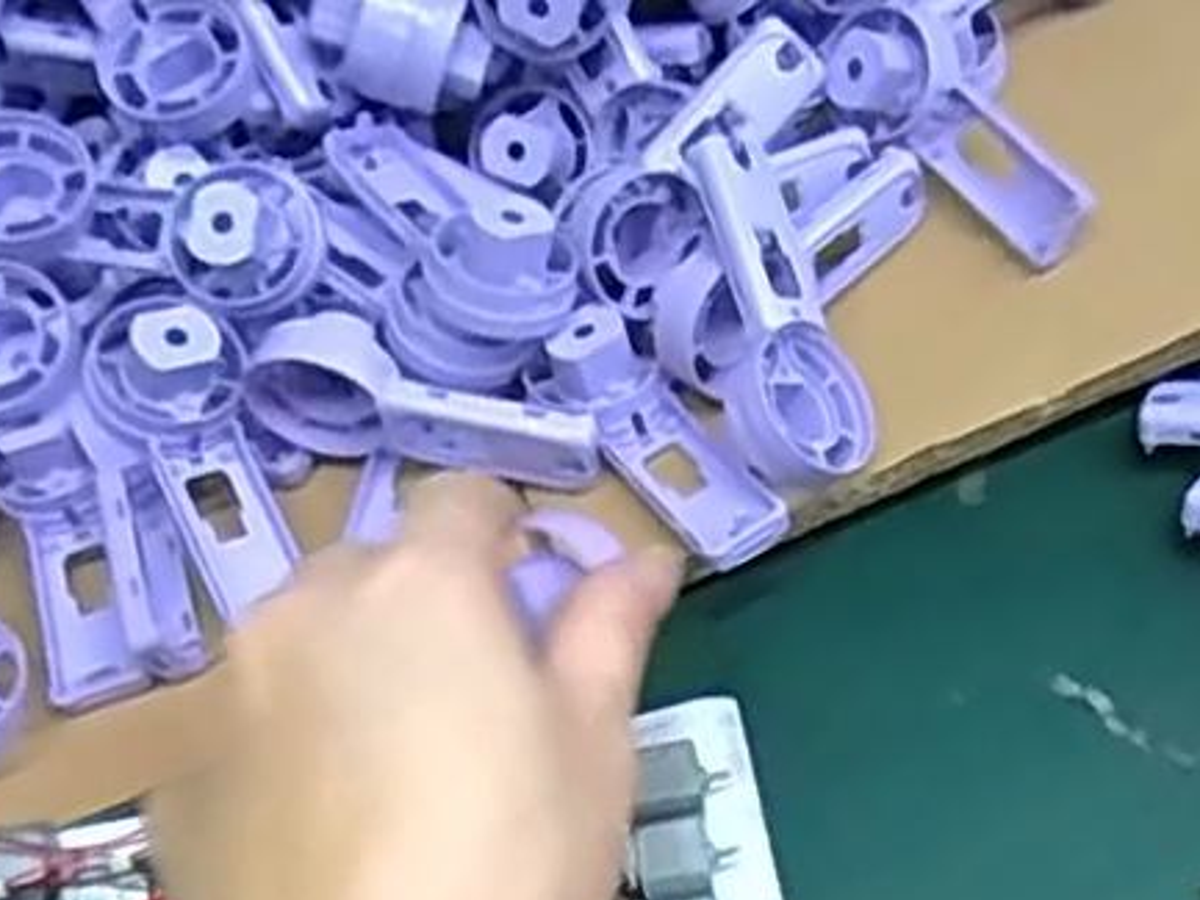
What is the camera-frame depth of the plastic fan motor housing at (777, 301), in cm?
43.2
